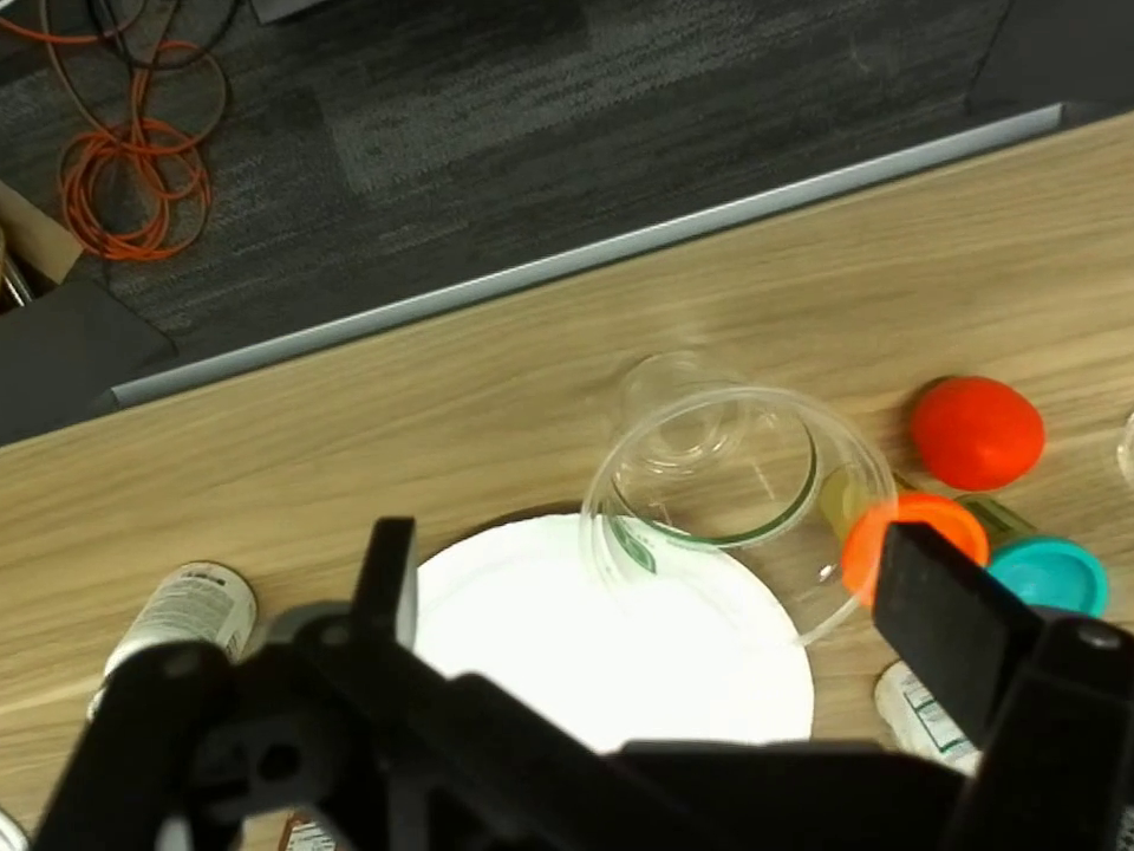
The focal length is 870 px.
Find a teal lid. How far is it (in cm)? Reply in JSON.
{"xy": [1053, 575], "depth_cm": 33.2}
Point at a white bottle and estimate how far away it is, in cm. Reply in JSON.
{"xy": [202, 604], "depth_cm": 36.9}
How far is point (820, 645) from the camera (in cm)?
40.6
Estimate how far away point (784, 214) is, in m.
0.336
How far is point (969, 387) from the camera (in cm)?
33.4
